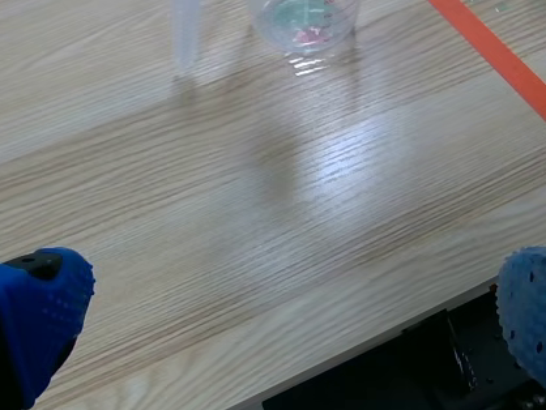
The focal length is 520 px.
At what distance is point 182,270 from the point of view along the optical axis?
0.920ft

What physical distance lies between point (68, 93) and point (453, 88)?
256 mm

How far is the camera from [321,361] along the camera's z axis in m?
0.252

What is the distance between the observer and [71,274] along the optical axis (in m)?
0.097

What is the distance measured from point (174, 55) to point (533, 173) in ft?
0.805

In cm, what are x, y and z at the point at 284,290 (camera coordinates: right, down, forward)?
(0.6, 4.6, 27.3)

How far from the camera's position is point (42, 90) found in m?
0.356

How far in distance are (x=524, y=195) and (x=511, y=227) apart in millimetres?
24

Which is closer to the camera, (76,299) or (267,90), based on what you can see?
(76,299)

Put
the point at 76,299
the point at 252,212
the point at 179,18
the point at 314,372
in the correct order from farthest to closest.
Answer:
1. the point at 179,18
2. the point at 252,212
3. the point at 314,372
4. the point at 76,299

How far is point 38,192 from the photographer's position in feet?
1.019

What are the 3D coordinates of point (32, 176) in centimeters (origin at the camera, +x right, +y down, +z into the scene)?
(-15.1, -1.7, 31.7)

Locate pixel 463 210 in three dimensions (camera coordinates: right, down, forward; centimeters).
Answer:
(10.7, 0.4, 29.4)

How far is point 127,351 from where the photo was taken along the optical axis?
0.257m

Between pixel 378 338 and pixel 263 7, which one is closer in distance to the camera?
pixel 378 338

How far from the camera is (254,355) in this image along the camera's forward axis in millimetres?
255

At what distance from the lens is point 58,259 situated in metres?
0.096

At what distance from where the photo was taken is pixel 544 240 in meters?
0.283

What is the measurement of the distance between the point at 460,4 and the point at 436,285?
0.221 metres

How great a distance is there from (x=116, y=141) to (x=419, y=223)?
0.633 ft

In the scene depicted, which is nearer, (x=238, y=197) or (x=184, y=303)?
(x=184, y=303)

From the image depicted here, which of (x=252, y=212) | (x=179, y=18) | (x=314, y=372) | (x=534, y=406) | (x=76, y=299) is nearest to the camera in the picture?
(x=76, y=299)

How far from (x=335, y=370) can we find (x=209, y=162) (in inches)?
10.23
